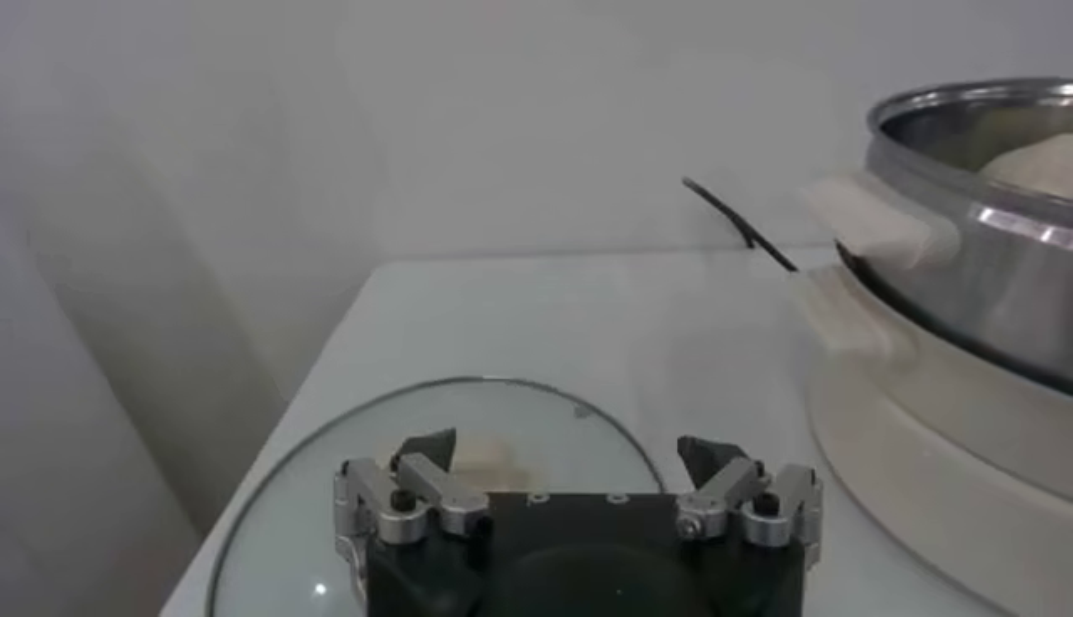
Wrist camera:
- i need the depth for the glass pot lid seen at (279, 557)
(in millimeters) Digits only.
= 339
